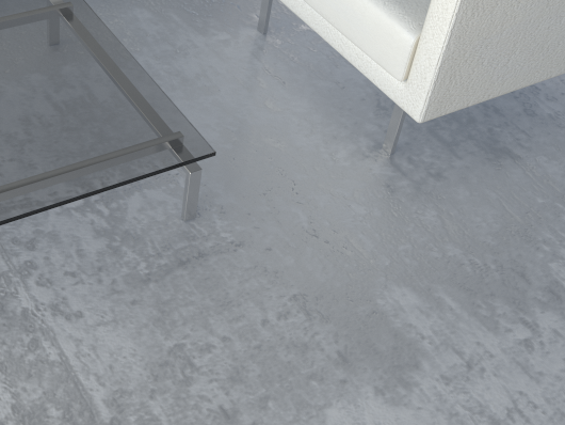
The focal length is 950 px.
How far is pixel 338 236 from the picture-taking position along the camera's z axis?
223cm

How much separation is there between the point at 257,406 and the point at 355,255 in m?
0.48

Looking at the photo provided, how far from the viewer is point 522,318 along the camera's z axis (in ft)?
7.00

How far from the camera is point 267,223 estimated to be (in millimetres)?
2219

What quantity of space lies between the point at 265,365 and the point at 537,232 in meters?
0.81

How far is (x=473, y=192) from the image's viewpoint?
2414 mm

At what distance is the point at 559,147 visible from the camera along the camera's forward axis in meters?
2.60

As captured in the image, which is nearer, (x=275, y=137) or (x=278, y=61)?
(x=275, y=137)

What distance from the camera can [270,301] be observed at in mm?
2050

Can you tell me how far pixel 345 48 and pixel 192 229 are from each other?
0.66 meters

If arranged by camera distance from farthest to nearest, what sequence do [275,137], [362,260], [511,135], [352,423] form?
[511,135] → [275,137] → [362,260] → [352,423]

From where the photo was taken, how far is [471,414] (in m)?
1.93

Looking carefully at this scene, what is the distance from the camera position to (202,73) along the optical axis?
8.53ft

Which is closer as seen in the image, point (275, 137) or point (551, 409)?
point (551, 409)

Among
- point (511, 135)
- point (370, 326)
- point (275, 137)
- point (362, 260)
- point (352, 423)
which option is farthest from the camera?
point (511, 135)

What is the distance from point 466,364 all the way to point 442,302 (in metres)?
0.17

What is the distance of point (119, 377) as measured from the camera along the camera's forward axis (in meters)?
1.85

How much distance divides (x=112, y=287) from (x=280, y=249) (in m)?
0.40

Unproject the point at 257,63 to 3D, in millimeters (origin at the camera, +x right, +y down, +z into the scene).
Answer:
(-71, -423, 2673)

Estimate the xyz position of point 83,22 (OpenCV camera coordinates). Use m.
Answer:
(-0.51, -0.48, 2.36)

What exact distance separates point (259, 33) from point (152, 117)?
761mm

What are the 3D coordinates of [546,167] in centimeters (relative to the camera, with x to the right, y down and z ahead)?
(68, -12, 253)

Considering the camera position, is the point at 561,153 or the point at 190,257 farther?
the point at 561,153
